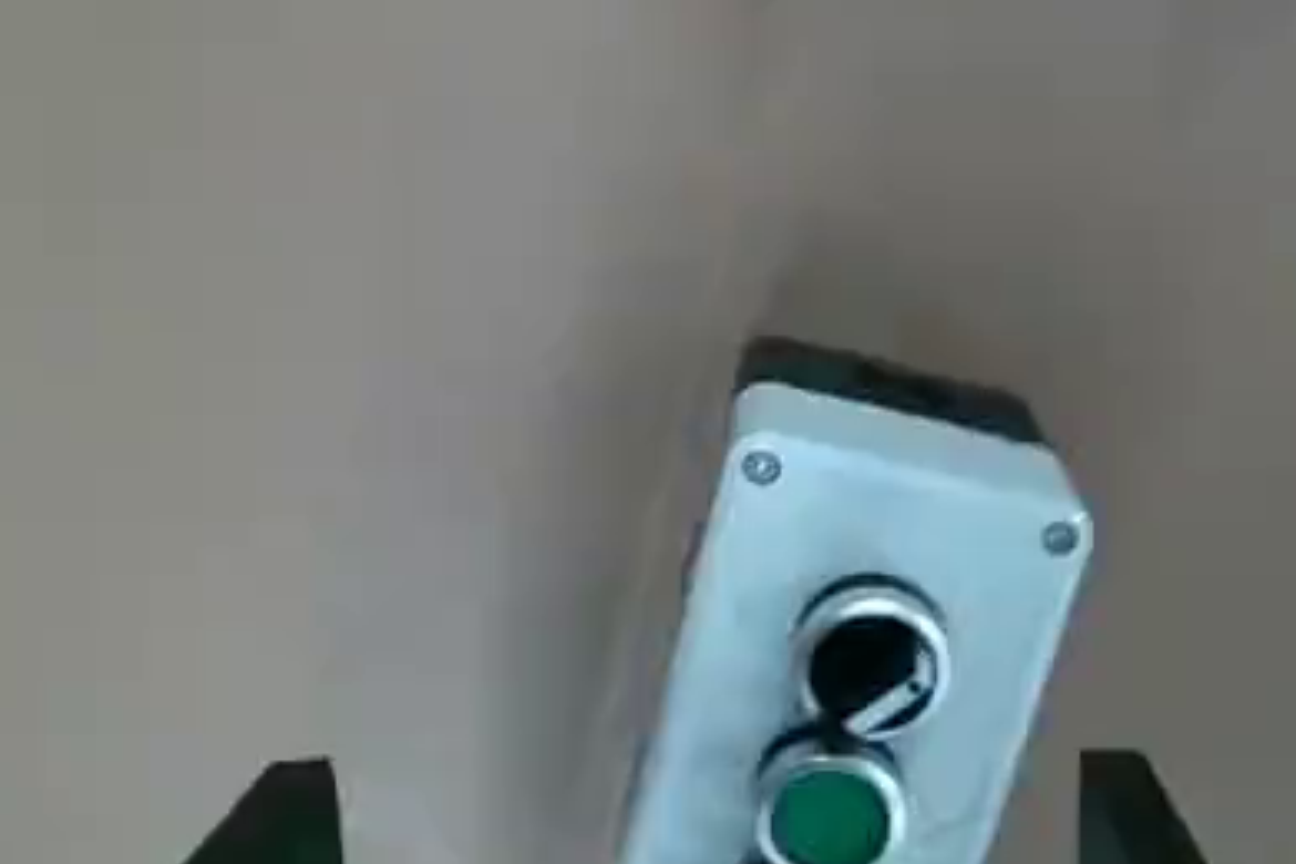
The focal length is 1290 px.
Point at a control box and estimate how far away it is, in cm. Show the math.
Position in the image: (895, 540)
Opposite edges: (659, 717), (1004, 803)
Size in the image = sqrt((1004 - 659)^2 + (803 - 717)^2) = 356 px
True size: about 7.0 cm
Depth = focal length * true size / size in the image = 1290 * 7.0 / 356 = 25.4 cm
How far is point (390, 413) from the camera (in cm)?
30.2
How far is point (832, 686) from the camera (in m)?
0.232
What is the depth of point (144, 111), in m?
0.284
